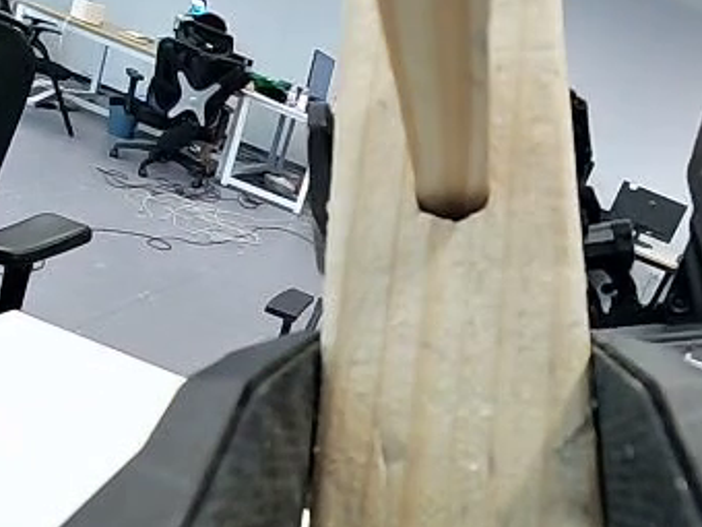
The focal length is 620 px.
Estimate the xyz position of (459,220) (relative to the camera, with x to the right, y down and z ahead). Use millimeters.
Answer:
(16, -6, 89)

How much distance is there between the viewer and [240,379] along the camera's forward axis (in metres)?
0.08

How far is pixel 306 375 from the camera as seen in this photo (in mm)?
87

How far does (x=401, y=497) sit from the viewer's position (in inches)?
3.25

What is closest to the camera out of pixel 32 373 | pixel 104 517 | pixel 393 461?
pixel 104 517

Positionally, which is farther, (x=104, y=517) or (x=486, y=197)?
(x=486, y=197)

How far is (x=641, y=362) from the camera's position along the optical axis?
7.3cm

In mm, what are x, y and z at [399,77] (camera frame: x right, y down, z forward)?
(6, -21, 72)

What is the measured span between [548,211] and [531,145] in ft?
0.04

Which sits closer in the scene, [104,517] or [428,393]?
[104,517]

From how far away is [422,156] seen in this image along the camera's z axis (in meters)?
0.08

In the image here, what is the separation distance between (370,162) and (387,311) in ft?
0.08

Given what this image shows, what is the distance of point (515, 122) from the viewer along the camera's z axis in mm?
98

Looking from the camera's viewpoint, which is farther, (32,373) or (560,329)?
(32,373)

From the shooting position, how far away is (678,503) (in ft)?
0.18

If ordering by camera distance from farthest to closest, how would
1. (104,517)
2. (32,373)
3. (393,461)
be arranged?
(32,373), (393,461), (104,517)

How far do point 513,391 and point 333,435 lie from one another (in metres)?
0.03

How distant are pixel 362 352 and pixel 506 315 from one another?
22mm

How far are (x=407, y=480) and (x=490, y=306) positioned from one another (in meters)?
0.03

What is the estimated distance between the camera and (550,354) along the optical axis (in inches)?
3.31

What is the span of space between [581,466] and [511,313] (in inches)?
0.90

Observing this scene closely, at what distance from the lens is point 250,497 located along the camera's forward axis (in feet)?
0.23

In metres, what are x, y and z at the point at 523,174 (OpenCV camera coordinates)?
(0.027, -0.014, 0.094)
